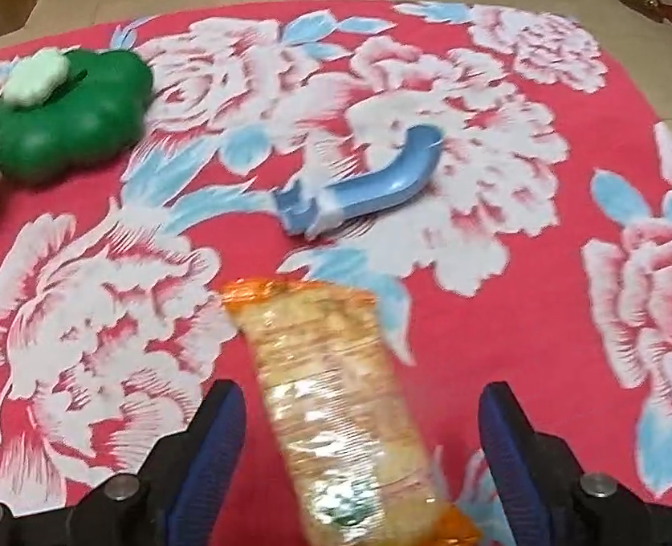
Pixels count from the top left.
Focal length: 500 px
[INFO] the spot at (104, 425) depth from viewpoint: 15 cm.
[INFO] farther target (the spot at (307, 261), the spot at (254, 115)): The spot at (254, 115).
[INFO] which farther the spot at (526, 173) vs the spot at (500, 464): The spot at (526, 173).
[INFO] the spot at (376, 499) depth (from camera): 12 cm.
[INFO] depth to the spot at (336, 46): 28 cm.
[INFO] the spot at (104, 425) ↔ the spot at (526, 173) distance: 21 cm.
[INFO] 3D dist the spot at (254, 115) to the spot at (500, 464): 20 cm.
[INFO] 3D distance between the spot at (376, 499) and the spot at (336, 46): 25 cm.
